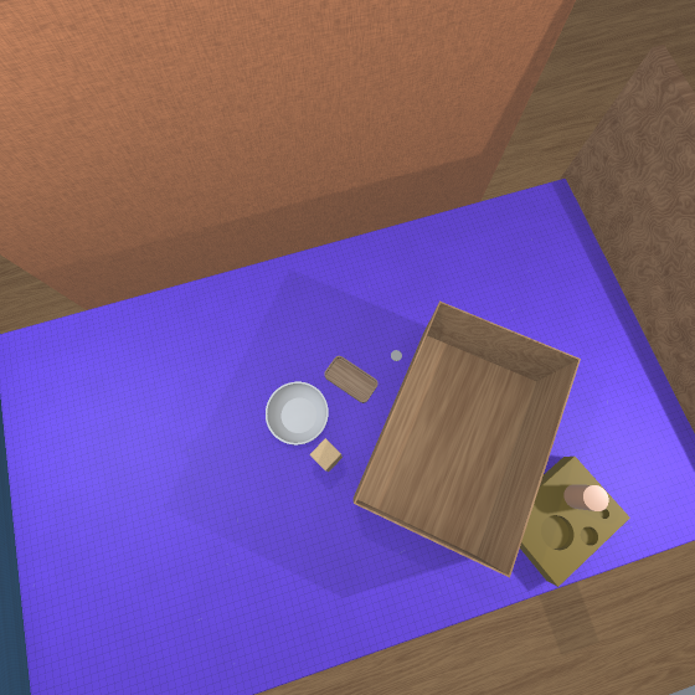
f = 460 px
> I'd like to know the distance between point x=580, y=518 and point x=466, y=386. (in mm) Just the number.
281
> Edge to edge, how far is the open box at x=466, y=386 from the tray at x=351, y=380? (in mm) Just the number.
40
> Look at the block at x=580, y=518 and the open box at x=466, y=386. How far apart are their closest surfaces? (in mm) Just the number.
7
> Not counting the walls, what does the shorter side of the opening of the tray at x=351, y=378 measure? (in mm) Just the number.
45
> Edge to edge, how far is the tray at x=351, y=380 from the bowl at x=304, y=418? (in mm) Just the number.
32
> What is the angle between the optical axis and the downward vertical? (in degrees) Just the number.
16
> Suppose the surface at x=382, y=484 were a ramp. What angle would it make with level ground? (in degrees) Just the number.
0
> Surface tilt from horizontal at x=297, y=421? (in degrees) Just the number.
0
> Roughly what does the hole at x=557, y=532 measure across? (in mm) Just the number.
53
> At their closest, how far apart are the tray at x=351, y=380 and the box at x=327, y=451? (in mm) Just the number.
94
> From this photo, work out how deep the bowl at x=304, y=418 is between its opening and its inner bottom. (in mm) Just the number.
35
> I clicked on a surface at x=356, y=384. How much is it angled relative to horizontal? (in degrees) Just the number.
0
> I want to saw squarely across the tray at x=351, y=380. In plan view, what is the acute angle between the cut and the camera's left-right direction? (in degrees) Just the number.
55
